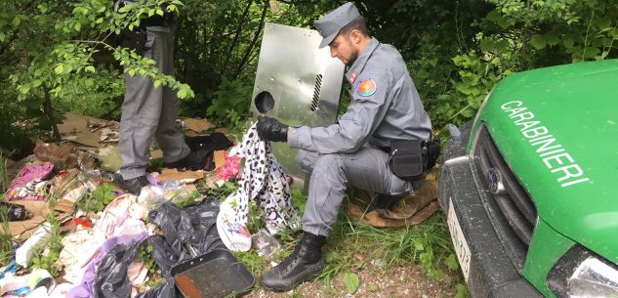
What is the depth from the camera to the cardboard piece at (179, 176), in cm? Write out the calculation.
Opposite edges: (159, 174), (204, 177)
Real size across the line of sight ≈ 33.2 cm
Apparent size = √((204 - 159)² + (177 - 174)²) = 45 px
Focal length ≈ 540 px
Depth = focal length · real size / apparent size = 540 · 33.2 / 45 = 398.4 cm
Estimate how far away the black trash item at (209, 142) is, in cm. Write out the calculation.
Opposite edges: (186, 144), (231, 141)
Real size across the line of sight ≈ 36.6 cm
Apparent size = √((231 - 186)² + (144 - 141)²) = 45 px
Depth = focal length · real size / apparent size = 540 · 36.6 / 45 = 439.2 cm
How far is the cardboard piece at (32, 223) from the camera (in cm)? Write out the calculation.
Opposite edges: (4, 231), (47, 203)
Real size across the line of sight ≈ 32.7 cm
Apparent size = √((47 - 4)² + (231 - 203)²) = 51 px
Depth = focal length · real size / apparent size = 540 · 32.7 / 51 = 346.2 cm
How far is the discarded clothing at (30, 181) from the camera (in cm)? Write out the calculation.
Opposite edges: (6, 198), (53, 164)
Real size across the line of sight ≈ 39.7 cm
Apparent size = √((53 - 6)² + (198 - 164)²) = 58 px
Depth = focal length · real size / apparent size = 540 · 39.7 / 58 = 369.6 cm
